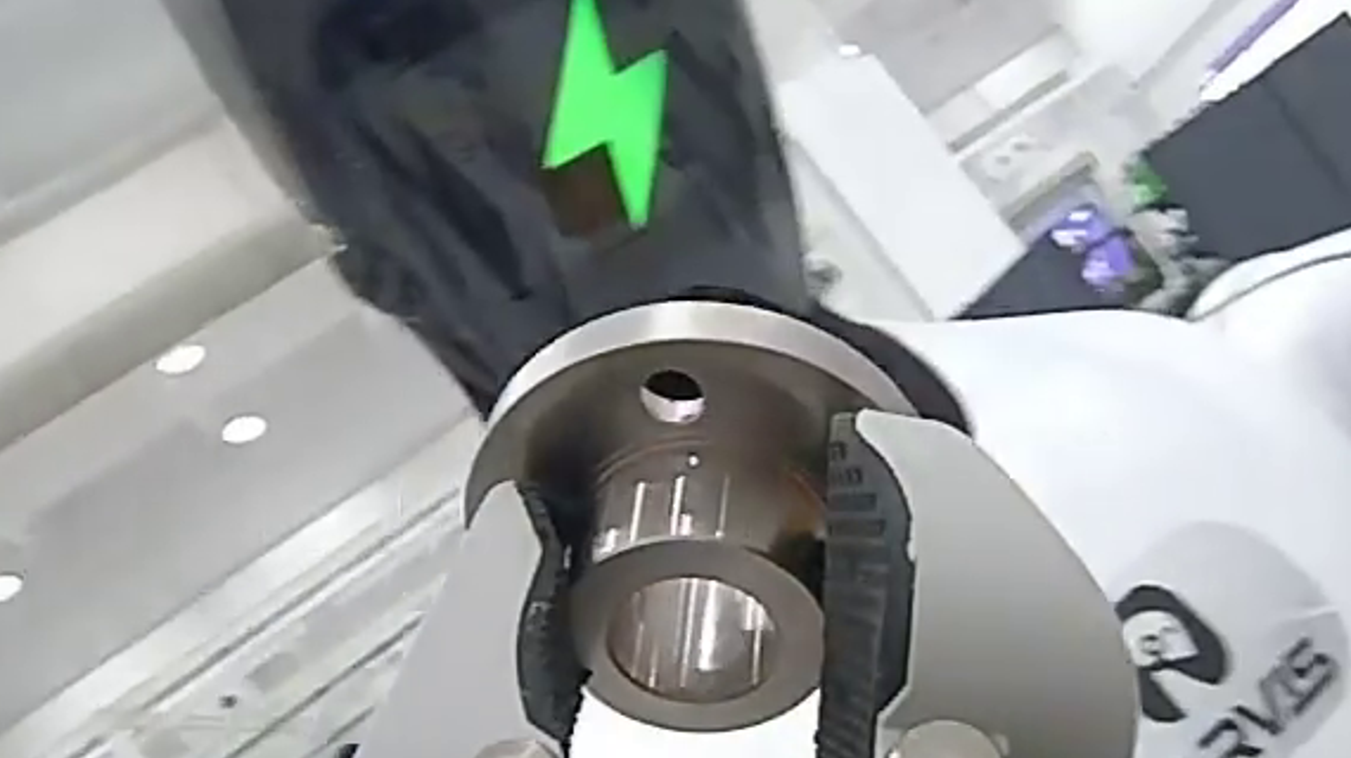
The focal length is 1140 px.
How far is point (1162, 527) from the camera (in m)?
0.294
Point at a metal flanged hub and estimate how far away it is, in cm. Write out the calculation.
Pixel: (674, 427)
Endpoints: (602, 698), (736, 303)
Size in pixels = √((736 − 602)² + (698 − 303)²) = 417 px
Physical size ≈ 4.8 cm
Distance from the camera = focal length × physical size / size in pixels = 1140 × 4.8 / 417 = 13.1 cm
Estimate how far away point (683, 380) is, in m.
0.134
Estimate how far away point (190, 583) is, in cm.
627.8
